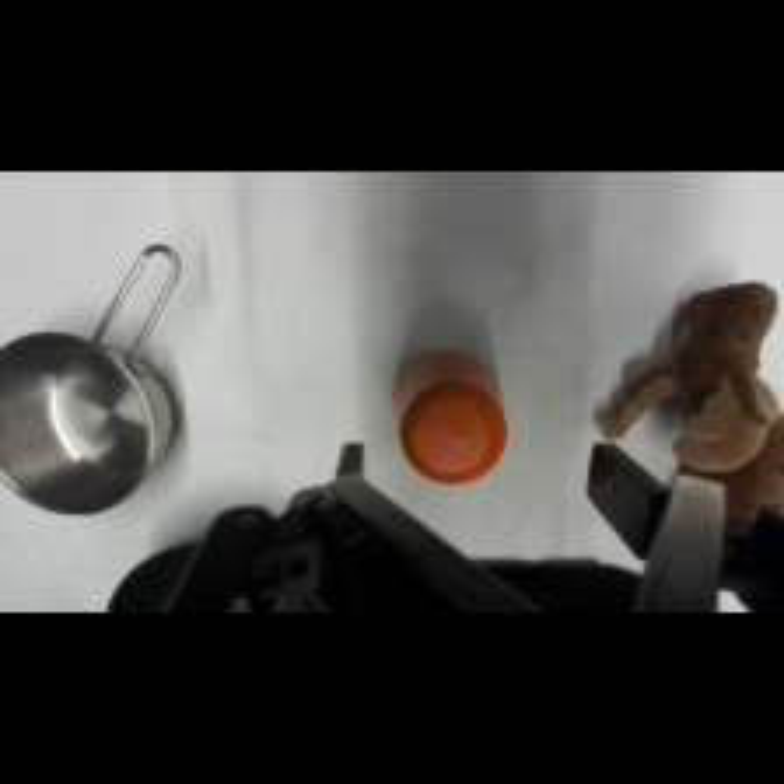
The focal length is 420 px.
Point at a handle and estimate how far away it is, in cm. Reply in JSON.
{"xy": [152, 250], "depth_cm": 28.0}
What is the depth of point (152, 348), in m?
0.335
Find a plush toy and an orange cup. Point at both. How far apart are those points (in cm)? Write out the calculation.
Plush toy: pixel (733, 435), depth ≈ 25.6 cm
Orange cup: pixel (449, 411), depth ≈ 24.3 cm
Difference in the image plane ≈ 17.4 cm
Depth difference = 25.6 - 24.3 = 1.3 cm
Total distance = √(difference in the image plane² + depth difference²) = √(17.4² + 1.3²) = 17.4 cm
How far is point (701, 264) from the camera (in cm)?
30.0
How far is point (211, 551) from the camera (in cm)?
9.0
